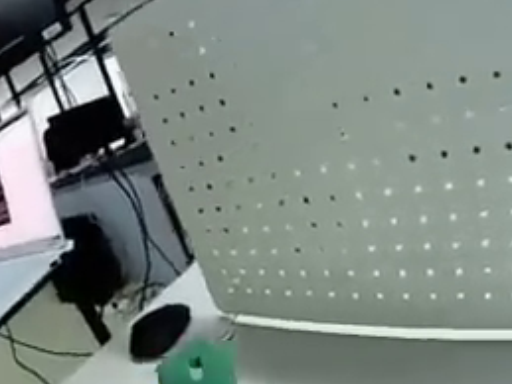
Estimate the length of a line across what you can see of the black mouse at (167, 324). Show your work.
Physical size ~ 9.6 cm
Edge pixels: (131, 352), (188, 309)
Size in pixels = sqrt((188 - 131)**2 + (352 - 309)**2) = 71 px
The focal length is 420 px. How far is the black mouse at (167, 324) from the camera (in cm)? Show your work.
Depth = focal length * physical size / size in pixels = 420 * 9.6 / 71 = 56.8 cm
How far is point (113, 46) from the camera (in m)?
0.422
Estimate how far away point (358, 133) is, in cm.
30.6
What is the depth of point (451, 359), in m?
0.305
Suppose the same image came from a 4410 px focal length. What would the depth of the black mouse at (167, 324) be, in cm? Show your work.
Depth = focal length * physical size / size in pixels = 4410 * 9.6 / 71 = 596.3 cm
